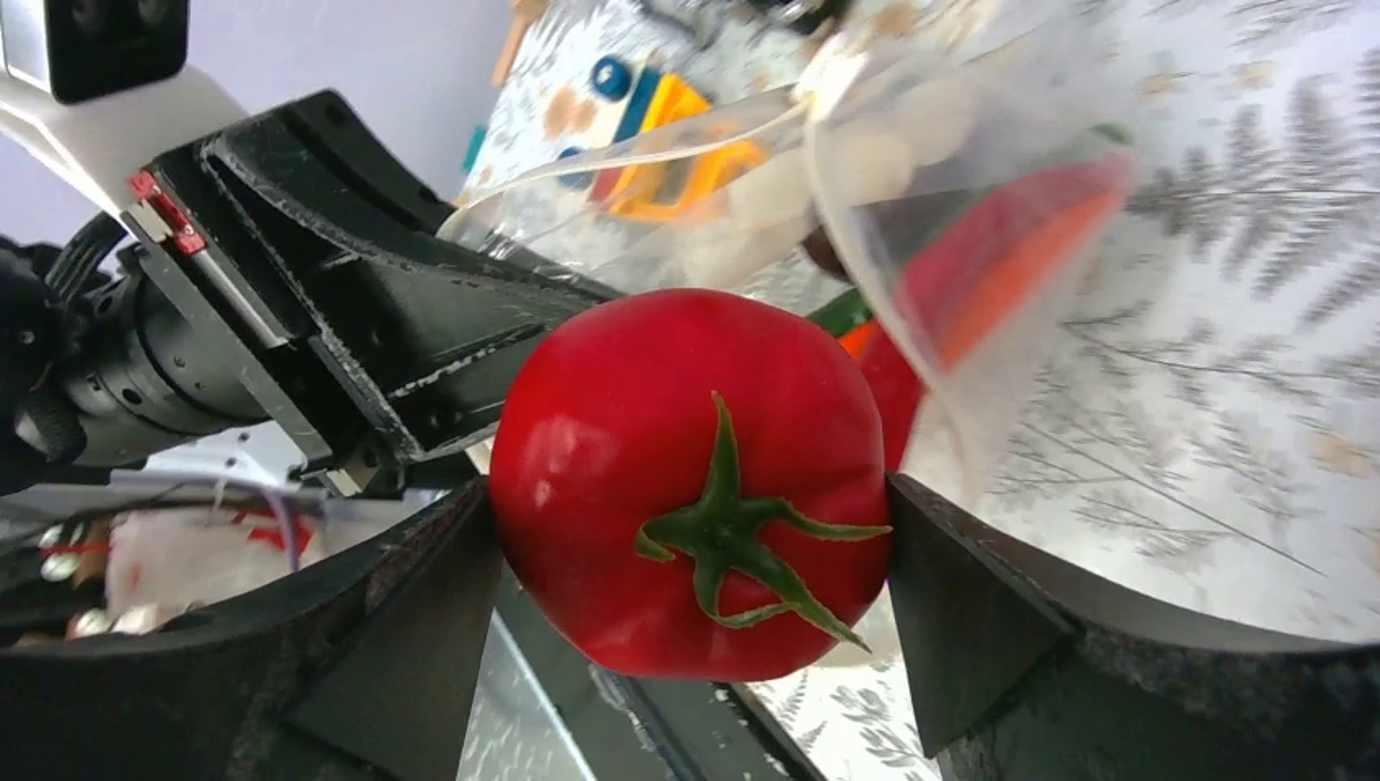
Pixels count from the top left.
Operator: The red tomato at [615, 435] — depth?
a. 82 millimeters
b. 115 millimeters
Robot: b
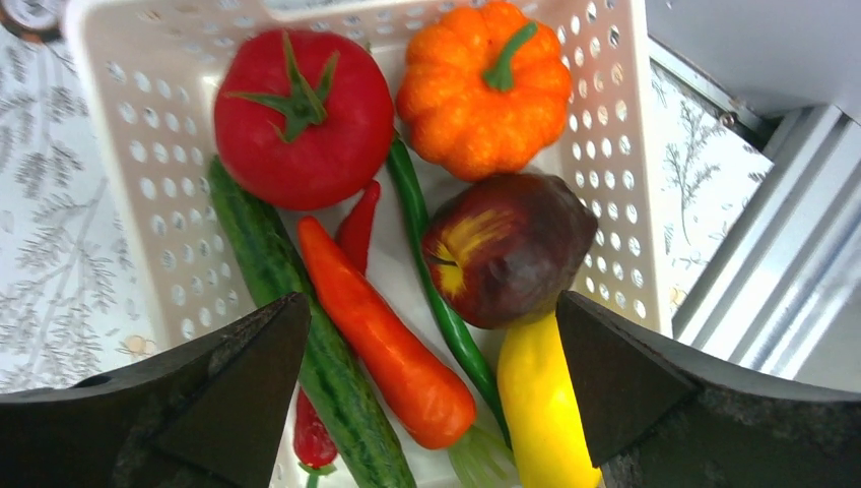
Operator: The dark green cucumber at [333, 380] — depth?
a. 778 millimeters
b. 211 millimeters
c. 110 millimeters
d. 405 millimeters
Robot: b
